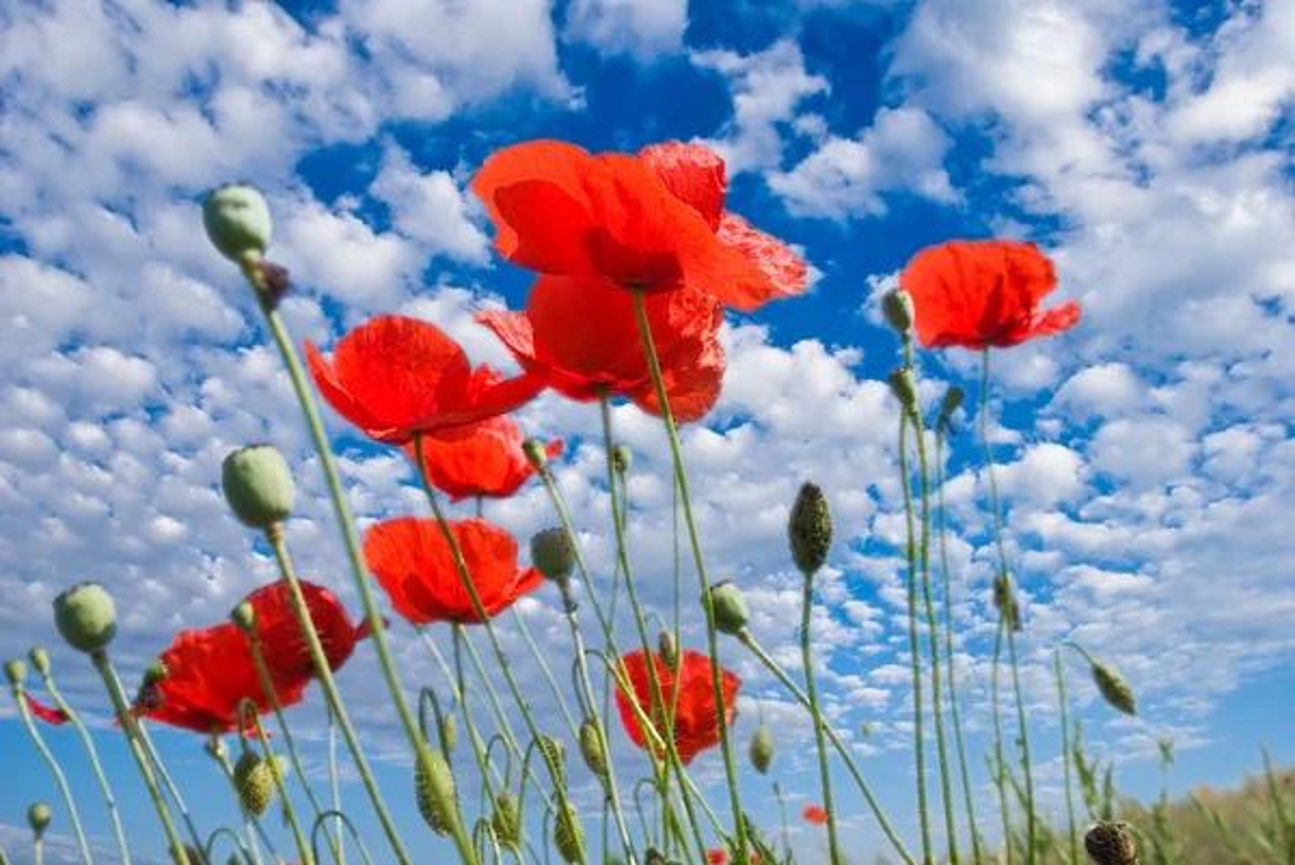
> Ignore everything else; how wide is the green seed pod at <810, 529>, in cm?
Roughly 1.0 centimeters.
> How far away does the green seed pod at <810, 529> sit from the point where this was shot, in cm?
It's about 40.2 centimeters away.
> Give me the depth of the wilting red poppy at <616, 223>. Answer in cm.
I'd estimate 40.7 centimeters.
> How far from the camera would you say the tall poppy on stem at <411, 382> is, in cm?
Looks like 45.6 centimeters.
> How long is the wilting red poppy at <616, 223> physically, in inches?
My estimate is 3.0 inches.
